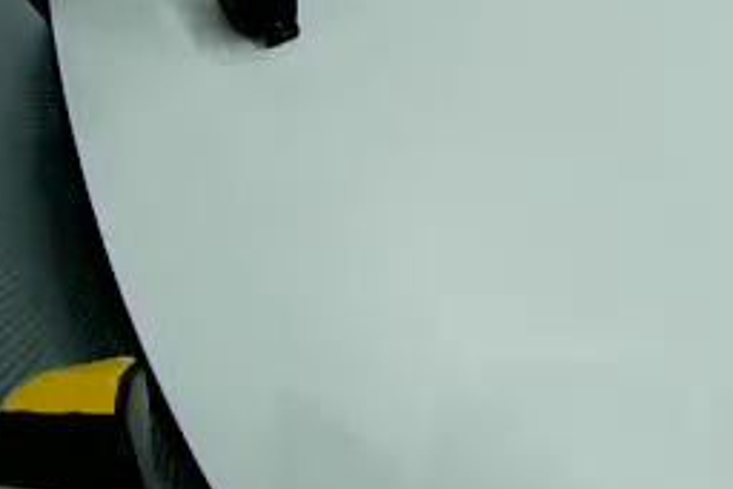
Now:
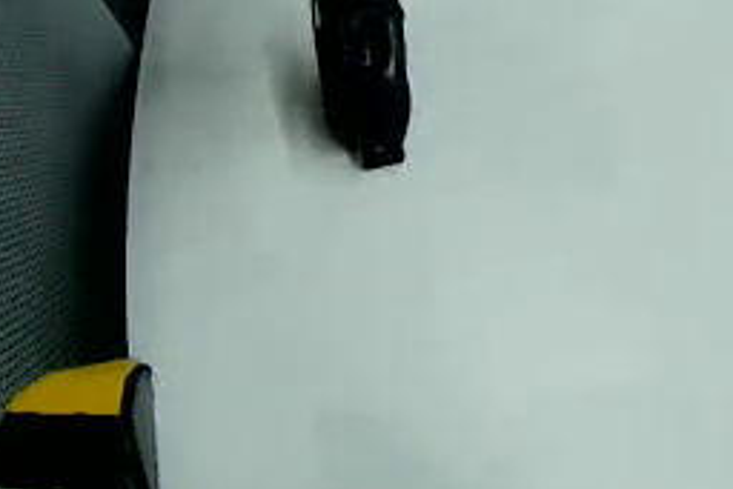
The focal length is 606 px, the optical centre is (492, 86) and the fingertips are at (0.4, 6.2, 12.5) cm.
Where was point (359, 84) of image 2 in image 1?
out of view
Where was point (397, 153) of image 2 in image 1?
[293, 28]
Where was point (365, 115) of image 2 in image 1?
out of view
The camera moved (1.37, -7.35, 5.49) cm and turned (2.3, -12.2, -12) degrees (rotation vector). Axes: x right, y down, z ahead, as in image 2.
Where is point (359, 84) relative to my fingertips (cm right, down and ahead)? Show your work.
Same point in image 1: out of view, so can't triangulate
Depth by eye ≈ 31.0 cm
Right of the camera = (x − centre x) × depth ÷ focal length = (359 − 492) × 31.0 ÷ 606 = -6.8 cm
Down from the camera = (y − centre y) × depth ÷ focal length = (84 − 86) × 31.0 ÷ 606 = -0.1 cm
From the fingertips = (right, down, depth) − fingertips = (-6.8, -0.1, 31.0) − (0.4, 6.2, 12.5) = (-7.2, -6.3, 18.5) cm
Is that point where the fingertips would close? no
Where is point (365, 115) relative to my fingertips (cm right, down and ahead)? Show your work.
Same point in image 1: out of view, so can't triangulate
Depth by eye ≈ 31.4 cm
Right of the camera ≈ -6.7 cm
Down from the camera ≈ 1.6 cm
From the fingertips = (right, down, depth) − fingertips = (-6.7, 1.6, 31.4) − (0.4, 6.2, 12.5) = (-7.1, -4.6, 18.9) cm
Is that point where the fingertips would close? no
